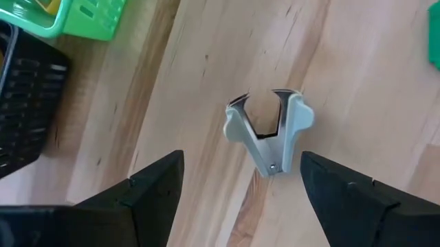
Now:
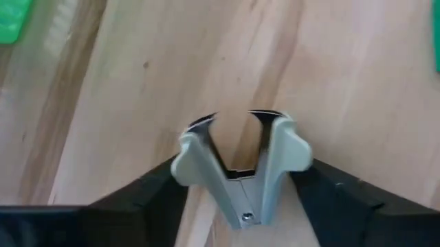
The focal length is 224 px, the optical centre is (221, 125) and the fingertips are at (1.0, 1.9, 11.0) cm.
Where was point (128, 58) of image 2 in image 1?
[193, 52]
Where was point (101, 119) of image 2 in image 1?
[172, 96]
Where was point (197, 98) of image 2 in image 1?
[243, 82]
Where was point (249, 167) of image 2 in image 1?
[272, 130]
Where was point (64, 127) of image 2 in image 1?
[144, 103]
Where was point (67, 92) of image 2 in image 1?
[146, 77]
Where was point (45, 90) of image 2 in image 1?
[131, 75]
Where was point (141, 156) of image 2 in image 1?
[201, 123]
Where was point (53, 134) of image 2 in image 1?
[137, 108]
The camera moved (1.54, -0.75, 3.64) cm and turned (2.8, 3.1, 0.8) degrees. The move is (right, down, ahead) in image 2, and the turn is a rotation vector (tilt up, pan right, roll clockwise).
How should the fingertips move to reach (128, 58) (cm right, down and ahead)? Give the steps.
Match in image 1: (193, 52)
Lens distortion: small
Corrected for the turn = (193, 52) rotated by (-2.8, -3.1, -0.8) degrees = (180, 64)
Parallax in x = 180 - 128 = 52 px
Pixels from centre = 180 - 221 = -41 px
Depth = (focal length × move right - pixels from centre × move ahead) / parallax = (224 × 1.54 - (-41) × 3.64) / 52 = (344.96 - (-149.24)) / 52 = 494.2 / 52 = 9.5 cm
Right of the camera = (x - centre x) × depth / focal length = (128 - 221) × 9.5 / 224 = -3.9 cm
Down from the camera = (y - centre y) × depth / focal length = (58 - 125) × 9.5 / 224 = -2.8 cm
From the fingertips = (right, down, depth) - fingertips = (-3.9, -2.8, 9.5) - (1.0, 1.9, 11.0) = (-4.9, -4.7, -1.5) cm
Between the fingers? no
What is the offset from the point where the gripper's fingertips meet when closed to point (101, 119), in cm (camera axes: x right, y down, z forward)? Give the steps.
Match in image 1: (172, 96)
Lens distortion: small
Corrected for the turn = (172, 96) rotated by (-2.8, -3.1, -0.8) degrees = (159, 108)
Parallax in x = 159 - 101 = 58 px
Pixels from centre = 159 - 221 = -62 px
Depth = (focal length × move right - pixels from centre × move ahead) / parallax = (224 × 1.54 - (-62) × 3.64) / 58 = (344.96 - (-225.68)) / 58 = 570.64 / 58 = 9.8 cm
Right of the camera = (x - centre x) × depth / focal length = (101 - 221) × 9.8 / 224 = -5.2 cm
Down from the camera = (y - centre y) × depth / focal length = (119 - 125) × 9.8 / 224 = -0.3 cm
From the fingertips = (right, down, depth) - fingertips = (-5.2, -0.3, 9.8) - (1.0, 1.9, 11.0) = (-6.2, -2.2, -1.2) cm
Between the fingers? no
